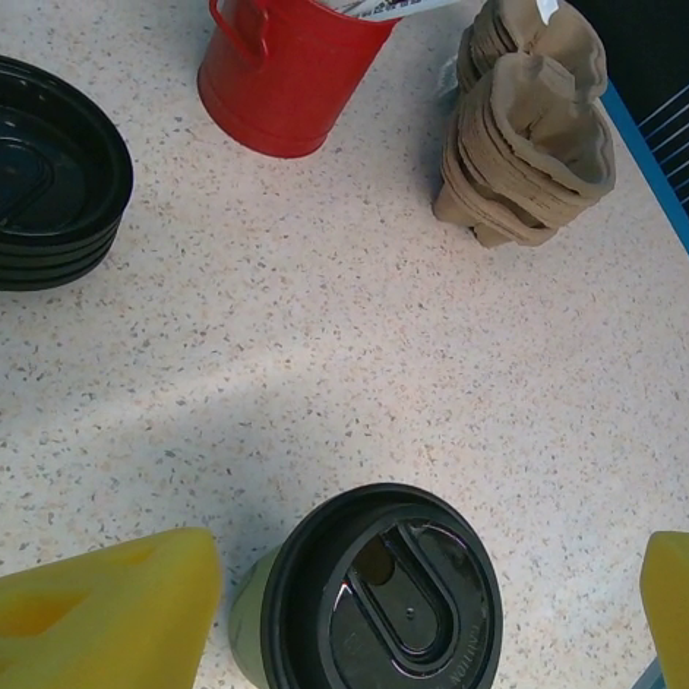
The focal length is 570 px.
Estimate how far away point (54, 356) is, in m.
0.265
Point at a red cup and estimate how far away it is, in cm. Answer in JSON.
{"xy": [285, 62], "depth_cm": 30.8}
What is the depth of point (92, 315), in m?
0.280
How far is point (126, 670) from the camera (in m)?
0.068
